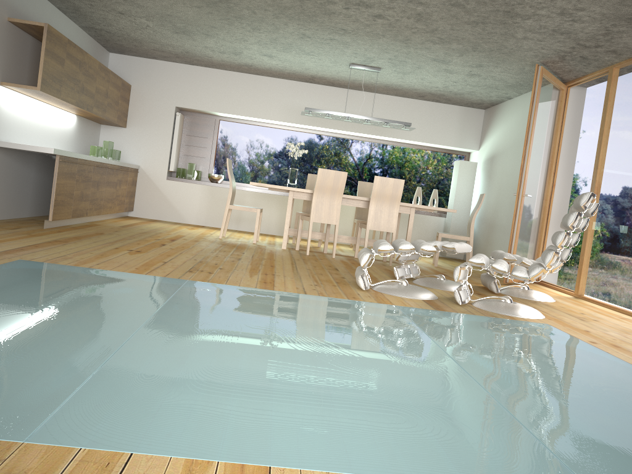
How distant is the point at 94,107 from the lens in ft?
22.8

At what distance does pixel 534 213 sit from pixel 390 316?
12.1ft

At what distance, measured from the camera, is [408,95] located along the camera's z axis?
28.1 ft

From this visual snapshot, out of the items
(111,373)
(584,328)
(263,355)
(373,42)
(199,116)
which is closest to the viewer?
(111,373)

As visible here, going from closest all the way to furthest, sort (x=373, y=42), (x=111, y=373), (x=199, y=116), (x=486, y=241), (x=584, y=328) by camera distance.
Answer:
(x=111, y=373) → (x=584, y=328) → (x=373, y=42) → (x=486, y=241) → (x=199, y=116)

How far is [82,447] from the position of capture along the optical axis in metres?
1.30

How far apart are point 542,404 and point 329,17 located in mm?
4336

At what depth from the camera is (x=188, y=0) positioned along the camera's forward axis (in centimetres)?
545

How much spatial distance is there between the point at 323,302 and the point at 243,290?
1.75ft

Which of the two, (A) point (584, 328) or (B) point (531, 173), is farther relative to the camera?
(B) point (531, 173)

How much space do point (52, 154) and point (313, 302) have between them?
12.2 feet

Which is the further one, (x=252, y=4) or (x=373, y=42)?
(x=373, y=42)

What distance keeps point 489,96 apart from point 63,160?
568 cm

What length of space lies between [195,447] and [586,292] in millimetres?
5271

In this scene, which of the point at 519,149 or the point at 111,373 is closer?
the point at 111,373

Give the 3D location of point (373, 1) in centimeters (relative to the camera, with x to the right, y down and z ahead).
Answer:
(51, -193, 482)

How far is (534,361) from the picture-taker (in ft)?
8.96

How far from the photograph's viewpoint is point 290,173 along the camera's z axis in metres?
7.04

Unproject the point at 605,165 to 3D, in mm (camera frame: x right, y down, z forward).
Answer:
(2967, -563, 5614)

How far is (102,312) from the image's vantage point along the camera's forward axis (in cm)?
255

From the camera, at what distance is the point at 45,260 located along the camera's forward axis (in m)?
3.70

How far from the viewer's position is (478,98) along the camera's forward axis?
8.07m

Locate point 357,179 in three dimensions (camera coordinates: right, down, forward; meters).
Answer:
(0.69, -0.68, 9.17)
